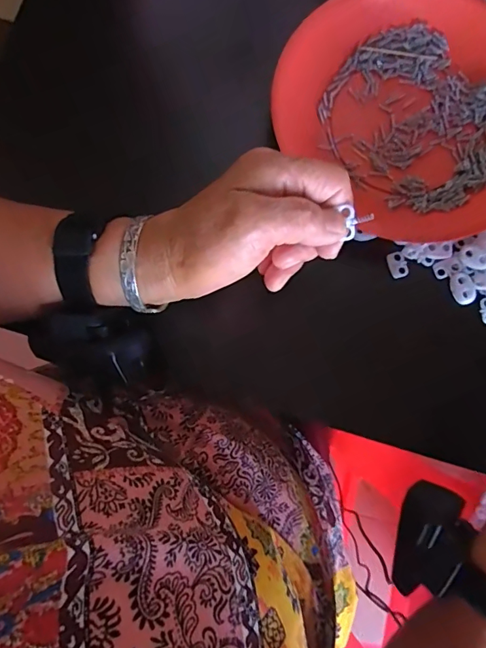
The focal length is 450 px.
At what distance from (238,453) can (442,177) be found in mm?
247

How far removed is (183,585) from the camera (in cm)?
19.0

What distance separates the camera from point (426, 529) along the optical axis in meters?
0.258

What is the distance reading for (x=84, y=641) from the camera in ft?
0.532

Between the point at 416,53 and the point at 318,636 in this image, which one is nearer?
the point at 318,636

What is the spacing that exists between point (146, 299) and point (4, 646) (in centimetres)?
16.1

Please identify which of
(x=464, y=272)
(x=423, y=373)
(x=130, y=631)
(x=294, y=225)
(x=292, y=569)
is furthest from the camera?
(x=423, y=373)

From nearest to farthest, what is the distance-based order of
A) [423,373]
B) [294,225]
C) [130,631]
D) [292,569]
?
[130,631], [294,225], [292,569], [423,373]

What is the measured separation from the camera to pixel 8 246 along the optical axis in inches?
9.91

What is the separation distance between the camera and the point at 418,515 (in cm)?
26.5

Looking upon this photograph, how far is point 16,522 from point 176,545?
6.7 centimetres

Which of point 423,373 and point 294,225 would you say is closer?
point 294,225

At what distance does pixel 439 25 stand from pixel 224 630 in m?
0.418

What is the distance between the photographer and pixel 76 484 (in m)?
0.209

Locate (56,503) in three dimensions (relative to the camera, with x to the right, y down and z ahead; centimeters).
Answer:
(-8.2, 7.9, 19.8)

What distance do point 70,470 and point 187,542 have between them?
0.064 m

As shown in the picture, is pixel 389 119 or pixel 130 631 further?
pixel 389 119

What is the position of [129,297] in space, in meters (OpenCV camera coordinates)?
(-0.061, -0.014, 0.246)

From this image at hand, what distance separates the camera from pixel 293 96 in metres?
0.333

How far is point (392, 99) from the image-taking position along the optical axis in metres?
0.345

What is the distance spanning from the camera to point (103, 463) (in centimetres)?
22.5

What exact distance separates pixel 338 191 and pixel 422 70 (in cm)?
18.8

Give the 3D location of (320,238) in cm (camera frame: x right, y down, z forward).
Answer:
(4.0, -4.3, 23.3)
